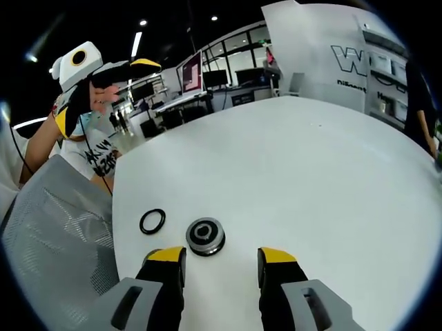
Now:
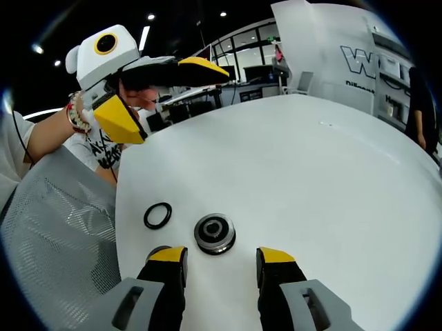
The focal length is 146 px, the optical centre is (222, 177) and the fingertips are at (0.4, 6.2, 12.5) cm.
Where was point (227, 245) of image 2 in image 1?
[217, 246]
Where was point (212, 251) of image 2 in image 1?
[203, 252]
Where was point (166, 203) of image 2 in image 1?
[159, 209]
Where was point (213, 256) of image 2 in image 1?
[204, 258]
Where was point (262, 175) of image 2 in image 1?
[252, 178]
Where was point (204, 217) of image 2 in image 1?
[195, 221]
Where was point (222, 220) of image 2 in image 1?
[211, 223]
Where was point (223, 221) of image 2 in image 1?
[212, 224]
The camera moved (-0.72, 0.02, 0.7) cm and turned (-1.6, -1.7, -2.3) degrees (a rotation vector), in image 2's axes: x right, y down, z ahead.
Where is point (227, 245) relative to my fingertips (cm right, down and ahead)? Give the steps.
In image 1: (217, 246)
Lens distortion: small
With the camera's turn undone = (217, 246) rotated by (1.6, 1.7, 2.3) degrees = (219, 241)
Disparity in x = 219 - 227 = -8 px, too small to triangulate
Estimated depth: about 13.2 cm
Right of the camera: about 0.5 cm
Down from the camera: about 6.7 cm
Offset = (right, down, depth) - fingertips = (0.5, 6.7, 13.2) - (0.4, 6.2, 12.5) = (0.1, 0.5, 0.7) cm
Is that point where the fingertips would close? maybe
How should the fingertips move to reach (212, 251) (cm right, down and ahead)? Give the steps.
In image 1: (203, 252)
Lens distortion: small
With the camera's turn undone = (203, 252) rotated by (1.6, 1.7, 2.3) degrees = (205, 246)
Disparity in x = 205 - 212 = -7 px, too small to triangulate
Estimated depth: about 13.2 cm
Right of the camera: about -1.0 cm
Down from the camera: about 7.4 cm
Offset = (right, down, depth) - fingertips = (-1.0, 7.4, 13.2) - (0.4, 6.2, 12.5) = (-1.4, 1.2, 0.7) cm
Is that point where the fingertips would close? maybe
